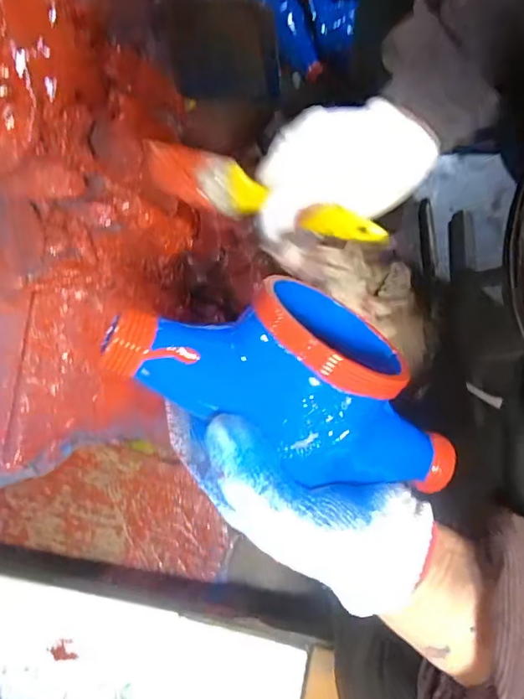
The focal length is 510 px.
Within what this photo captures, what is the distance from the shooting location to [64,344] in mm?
422

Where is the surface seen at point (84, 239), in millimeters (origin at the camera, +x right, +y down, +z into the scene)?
(-147, -92, 421)

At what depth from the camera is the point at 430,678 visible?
0.248 meters

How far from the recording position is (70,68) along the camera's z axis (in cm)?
39.5

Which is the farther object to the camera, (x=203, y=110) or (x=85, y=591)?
(x=203, y=110)

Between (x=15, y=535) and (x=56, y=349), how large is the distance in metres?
0.391

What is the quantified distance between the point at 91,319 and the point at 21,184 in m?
0.121

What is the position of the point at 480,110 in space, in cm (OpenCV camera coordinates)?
(14.2, -15.6, 33.1)

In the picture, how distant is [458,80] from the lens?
323 millimetres

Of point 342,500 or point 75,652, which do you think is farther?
point 75,652

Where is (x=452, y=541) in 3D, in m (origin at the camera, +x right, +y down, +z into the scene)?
(0.093, 0.094, 0.248)

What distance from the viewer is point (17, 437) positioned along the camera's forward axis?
0.394m

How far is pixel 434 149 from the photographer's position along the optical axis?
337 mm

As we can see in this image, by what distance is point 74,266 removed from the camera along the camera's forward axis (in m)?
0.427

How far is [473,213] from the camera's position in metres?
0.738

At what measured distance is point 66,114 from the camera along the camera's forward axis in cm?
38.5

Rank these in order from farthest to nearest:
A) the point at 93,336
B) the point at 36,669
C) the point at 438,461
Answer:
1. the point at 36,669
2. the point at 93,336
3. the point at 438,461

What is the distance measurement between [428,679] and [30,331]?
0.359 metres

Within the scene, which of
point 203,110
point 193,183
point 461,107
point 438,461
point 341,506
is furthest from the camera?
point 203,110

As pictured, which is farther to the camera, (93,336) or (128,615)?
(128,615)

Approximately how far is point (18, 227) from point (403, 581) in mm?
354

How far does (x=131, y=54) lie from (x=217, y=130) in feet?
1.012

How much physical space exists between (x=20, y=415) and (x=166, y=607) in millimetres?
306
